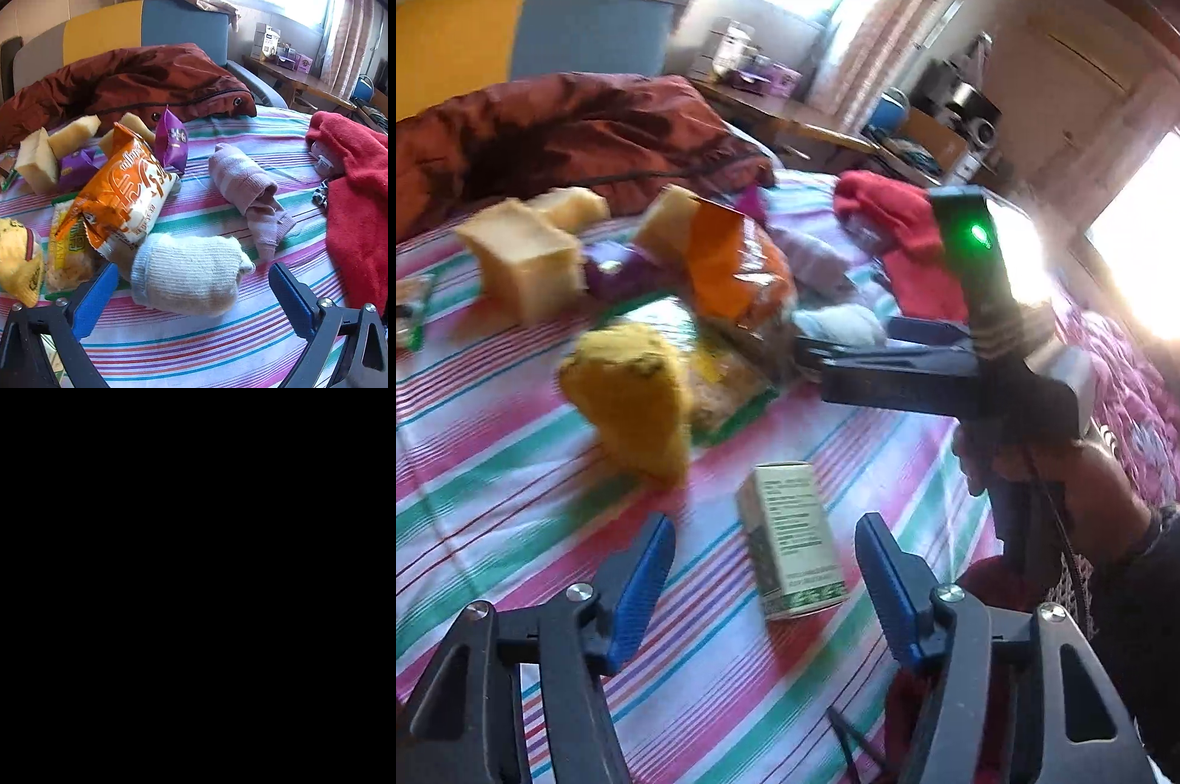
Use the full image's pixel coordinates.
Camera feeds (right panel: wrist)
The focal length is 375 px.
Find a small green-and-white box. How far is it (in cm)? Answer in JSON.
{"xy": [790, 536], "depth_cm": 16.0}
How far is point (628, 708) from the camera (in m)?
0.117
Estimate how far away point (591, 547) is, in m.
0.152
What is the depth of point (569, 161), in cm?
23.5
